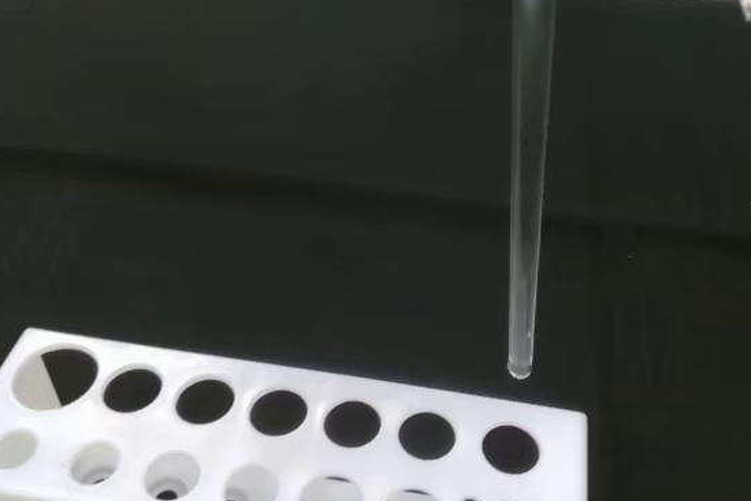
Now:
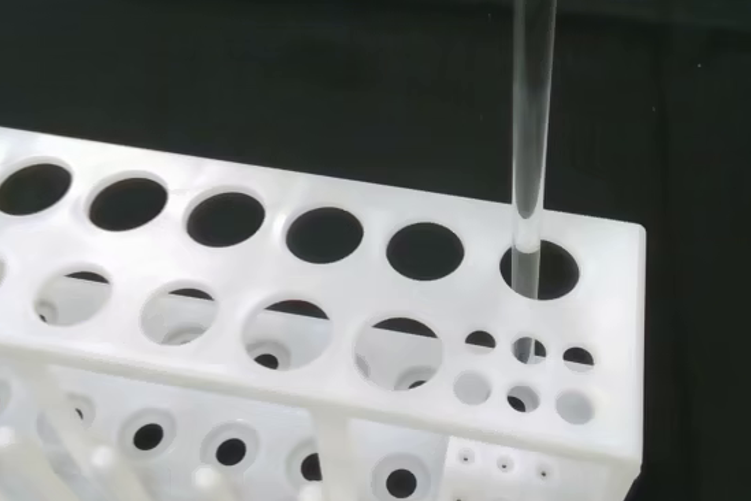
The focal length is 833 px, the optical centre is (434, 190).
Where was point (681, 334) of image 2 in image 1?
[620, 489]
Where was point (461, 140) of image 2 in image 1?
[441, 322]
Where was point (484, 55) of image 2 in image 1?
[457, 247]
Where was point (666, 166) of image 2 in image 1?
[606, 344]
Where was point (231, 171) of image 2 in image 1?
[280, 373]
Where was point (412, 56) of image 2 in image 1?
[399, 249]
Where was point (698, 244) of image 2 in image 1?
[632, 411]
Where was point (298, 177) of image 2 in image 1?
[330, 377]
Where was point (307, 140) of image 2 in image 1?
[315, 324]
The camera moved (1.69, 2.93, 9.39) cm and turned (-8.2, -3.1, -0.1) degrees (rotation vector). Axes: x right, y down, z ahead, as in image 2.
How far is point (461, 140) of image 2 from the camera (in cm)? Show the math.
In image 1: (441, 322)
Lens distortion: small
Corrected for the turn = (441, 322) rotated by (8.2, 3.1, 0.1) degrees = (486, 202)
Parallax in y = 202 - 140 = 62 px
Pixels from centre = 202 - 190 = 12 px
Depth = (focal length * move down - pixels from centre * move ahead) / parallax = (833 * 2.93 - 12 * 9.39) / 62 = (2440.69 - 112.68) / 62 = 2328.01 / 62 = 37.5 cm
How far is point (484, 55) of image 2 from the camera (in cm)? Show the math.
In image 1: (457, 247)
Lens distortion: small
Corrected for the turn = (457, 247) rotated by (8.2, 3.1, 0.1) degrees = (502, 128)
Parallax in y = 128 - 55 = 73 px
Pixels from centre = 128 - 190 = -62 px
Depth = (focal length * move down - pixels from centre * move ahead) / parallax = (833 * 2.93 - (-62) * 9.39) / 73 = (2440.69 - (-582.18)) / 73 = 3022.87 / 73 = 41.4 cm
